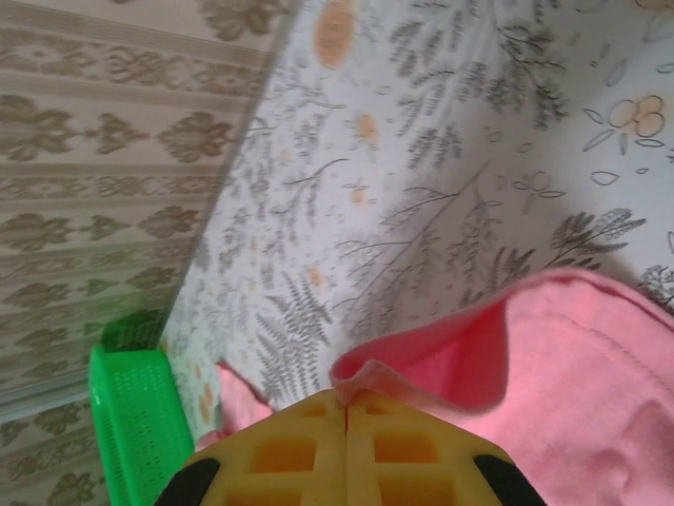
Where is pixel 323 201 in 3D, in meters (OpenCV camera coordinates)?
(-0.011, -0.035, 0.289)

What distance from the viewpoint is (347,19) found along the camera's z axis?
0.807 ft

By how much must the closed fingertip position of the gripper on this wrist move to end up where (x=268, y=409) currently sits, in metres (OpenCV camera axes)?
(-0.072, 0.117, 0.307)

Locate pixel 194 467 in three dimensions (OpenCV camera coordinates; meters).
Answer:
(-0.022, 0.032, 0.061)

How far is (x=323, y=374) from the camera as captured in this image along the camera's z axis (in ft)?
1.046

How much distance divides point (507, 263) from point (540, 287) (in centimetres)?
2.0

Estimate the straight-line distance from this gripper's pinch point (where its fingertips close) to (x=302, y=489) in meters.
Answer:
0.036

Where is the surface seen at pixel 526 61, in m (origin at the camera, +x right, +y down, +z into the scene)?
(0.077, -0.079, 0.169)

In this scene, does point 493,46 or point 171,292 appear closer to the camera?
point 493,46

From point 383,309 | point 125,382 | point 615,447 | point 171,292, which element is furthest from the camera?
point 171,292

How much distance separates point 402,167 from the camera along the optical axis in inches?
8.98

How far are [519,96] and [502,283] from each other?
0.082 m

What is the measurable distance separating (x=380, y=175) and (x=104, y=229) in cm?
35.4

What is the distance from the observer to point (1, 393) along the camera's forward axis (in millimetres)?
708

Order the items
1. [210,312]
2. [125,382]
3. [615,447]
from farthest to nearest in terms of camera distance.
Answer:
[125,382] > [210,312] > [615,447]

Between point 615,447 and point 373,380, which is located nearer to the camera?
point 373,380

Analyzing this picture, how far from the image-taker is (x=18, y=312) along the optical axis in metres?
0.522

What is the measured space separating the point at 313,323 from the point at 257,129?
168 millimetres

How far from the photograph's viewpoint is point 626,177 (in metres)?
0.147

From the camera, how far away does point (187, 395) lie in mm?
609

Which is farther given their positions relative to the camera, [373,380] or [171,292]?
[171,292]

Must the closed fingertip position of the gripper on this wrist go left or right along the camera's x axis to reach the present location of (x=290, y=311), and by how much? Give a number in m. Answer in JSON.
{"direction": "left", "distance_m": 0.043}

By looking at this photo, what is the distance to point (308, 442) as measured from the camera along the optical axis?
0.232ft

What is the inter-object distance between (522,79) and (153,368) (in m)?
0.654

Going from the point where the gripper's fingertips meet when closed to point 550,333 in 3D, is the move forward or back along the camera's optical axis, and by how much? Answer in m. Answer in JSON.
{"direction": "forward", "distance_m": 0.078}

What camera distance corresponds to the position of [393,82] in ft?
0.739

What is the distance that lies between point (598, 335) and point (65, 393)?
90.6 centimetres
